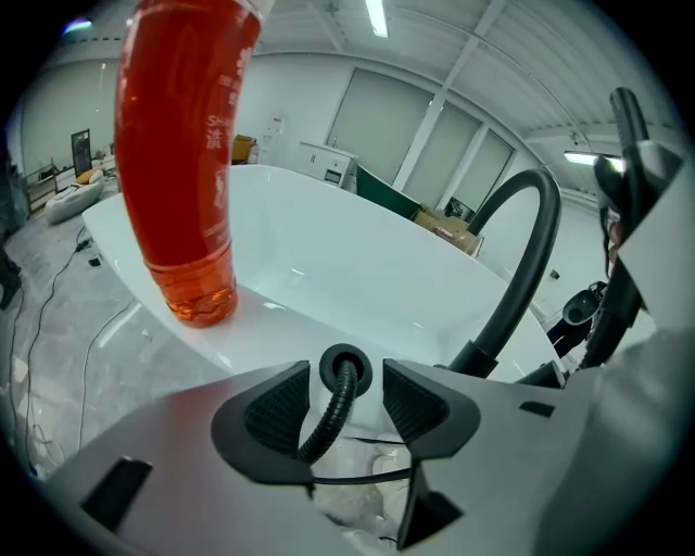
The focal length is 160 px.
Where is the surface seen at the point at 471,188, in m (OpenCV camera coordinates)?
(2.445, -1.818, 2.499)

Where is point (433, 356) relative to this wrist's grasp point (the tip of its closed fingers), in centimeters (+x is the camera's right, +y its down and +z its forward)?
(45.0, 34.7, 65.0)

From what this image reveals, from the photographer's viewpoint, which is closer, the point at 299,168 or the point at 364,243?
the point at 364,243

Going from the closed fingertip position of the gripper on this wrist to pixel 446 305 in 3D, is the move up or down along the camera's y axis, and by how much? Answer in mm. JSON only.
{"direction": "down", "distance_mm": 75}

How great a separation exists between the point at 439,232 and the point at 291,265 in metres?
1.682

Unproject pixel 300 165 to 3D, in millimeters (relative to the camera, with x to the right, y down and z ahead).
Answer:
(-843, -2088, 2542)

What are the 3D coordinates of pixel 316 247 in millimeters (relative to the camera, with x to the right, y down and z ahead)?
(-142, -158, 746)

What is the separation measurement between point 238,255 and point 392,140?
3348mm

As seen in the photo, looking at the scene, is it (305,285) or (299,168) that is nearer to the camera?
(305,285)

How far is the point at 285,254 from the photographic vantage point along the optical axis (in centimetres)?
77.8

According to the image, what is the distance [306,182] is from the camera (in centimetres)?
64.2

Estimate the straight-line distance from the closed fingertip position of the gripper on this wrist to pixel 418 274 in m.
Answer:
0.708

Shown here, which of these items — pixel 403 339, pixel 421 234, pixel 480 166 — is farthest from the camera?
pixel 480 166

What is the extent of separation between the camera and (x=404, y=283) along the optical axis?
758 mm

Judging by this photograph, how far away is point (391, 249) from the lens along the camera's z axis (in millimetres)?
707

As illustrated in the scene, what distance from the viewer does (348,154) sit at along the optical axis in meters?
2.348

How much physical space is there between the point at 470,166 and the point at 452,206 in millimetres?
876

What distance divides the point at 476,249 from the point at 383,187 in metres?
1.598

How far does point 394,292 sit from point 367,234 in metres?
0.311

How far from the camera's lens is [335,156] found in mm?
2355

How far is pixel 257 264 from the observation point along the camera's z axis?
28.98 inches

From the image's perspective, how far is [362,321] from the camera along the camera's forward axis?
0.778 meters

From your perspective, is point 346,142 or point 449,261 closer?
point 449,261

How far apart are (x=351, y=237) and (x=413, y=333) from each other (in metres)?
0.590

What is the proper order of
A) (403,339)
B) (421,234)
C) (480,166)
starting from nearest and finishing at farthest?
(421,234)
(403,339)
(480,166)

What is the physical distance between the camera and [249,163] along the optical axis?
277.9 cm

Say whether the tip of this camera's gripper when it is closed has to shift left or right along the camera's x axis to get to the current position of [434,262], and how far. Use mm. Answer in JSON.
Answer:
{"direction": "right", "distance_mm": 399}
